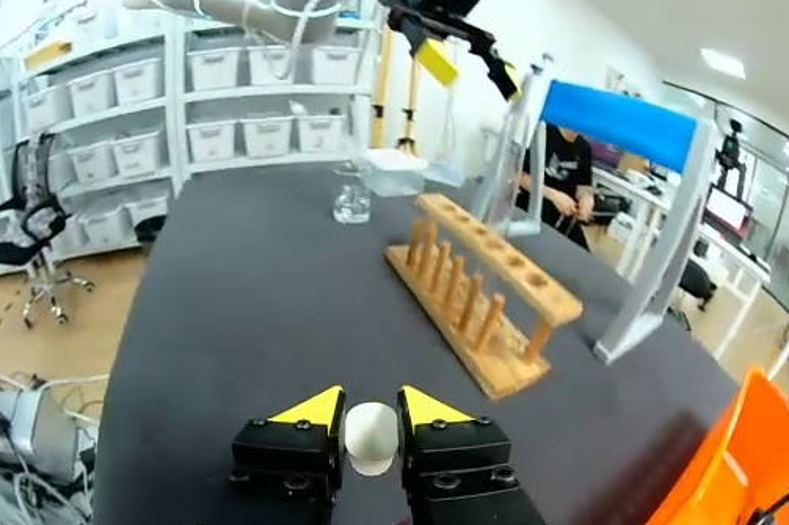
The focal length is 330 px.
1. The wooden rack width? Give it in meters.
0.103
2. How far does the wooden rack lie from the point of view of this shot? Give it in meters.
0.270
